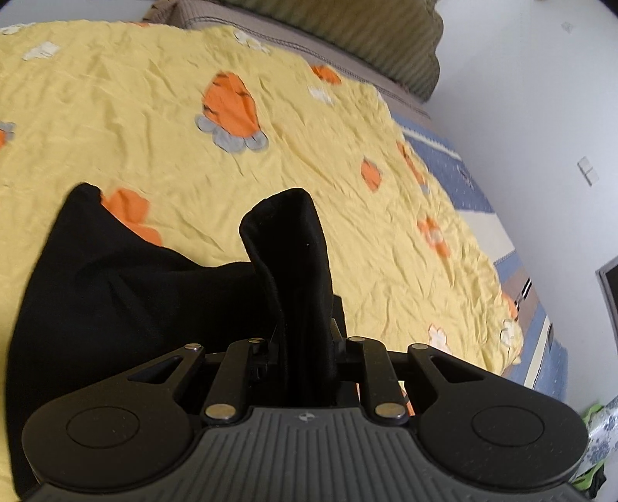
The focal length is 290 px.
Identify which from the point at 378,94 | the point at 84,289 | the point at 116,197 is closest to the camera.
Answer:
the point at 84,289

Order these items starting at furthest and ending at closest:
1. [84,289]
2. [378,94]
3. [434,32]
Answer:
[434,32] > [378,94] > [84,289]

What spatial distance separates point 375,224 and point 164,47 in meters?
0.470

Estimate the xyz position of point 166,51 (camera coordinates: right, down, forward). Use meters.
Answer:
(-0.239, -0.351, 0.351)

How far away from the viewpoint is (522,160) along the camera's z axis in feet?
4.365

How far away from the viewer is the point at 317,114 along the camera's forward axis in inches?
19.18

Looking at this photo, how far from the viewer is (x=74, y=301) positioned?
14.0cm

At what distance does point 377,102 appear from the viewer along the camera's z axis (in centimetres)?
77.5

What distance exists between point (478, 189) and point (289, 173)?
1290 millimetres

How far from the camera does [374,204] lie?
17.24 inches

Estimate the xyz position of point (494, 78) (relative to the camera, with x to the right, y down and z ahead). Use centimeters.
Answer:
(125.2, -122.4, 136.1)

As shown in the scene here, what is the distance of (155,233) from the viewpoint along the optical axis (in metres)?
0.219

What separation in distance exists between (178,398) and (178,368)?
1.3cm

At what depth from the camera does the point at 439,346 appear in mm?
370

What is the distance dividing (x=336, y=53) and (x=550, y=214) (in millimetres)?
1463

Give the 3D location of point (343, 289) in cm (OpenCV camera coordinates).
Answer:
(3.9, 3.1, 31.4)

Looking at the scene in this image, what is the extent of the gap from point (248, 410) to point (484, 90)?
2.175 meters

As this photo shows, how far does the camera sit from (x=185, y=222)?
0.241 m

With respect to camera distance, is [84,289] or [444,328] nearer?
[84,289]

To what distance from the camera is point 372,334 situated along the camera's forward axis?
12.12 inches

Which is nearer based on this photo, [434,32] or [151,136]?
[151,136]

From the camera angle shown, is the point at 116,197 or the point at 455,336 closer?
the point at 116,197

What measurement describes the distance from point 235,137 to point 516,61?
2073 mm
